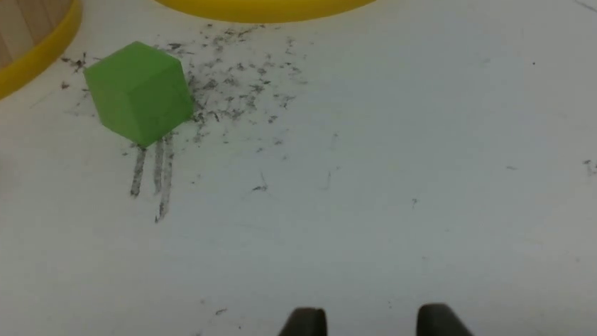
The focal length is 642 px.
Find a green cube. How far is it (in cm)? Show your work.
Pixel: (139, 93)
Edge pixels: (118, 51), (164, 136)
Span in the image = √((164 − 118)² + (136 − 51)²) = 97 px
Real span ≈ 4.9 cm
Distance from the camera = focal length × real span ÷ span in the image = 642 × 4.9 ÷ 97 = 32.4 cm
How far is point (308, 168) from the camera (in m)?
0.319
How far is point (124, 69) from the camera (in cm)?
32.3
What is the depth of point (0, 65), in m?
0.357
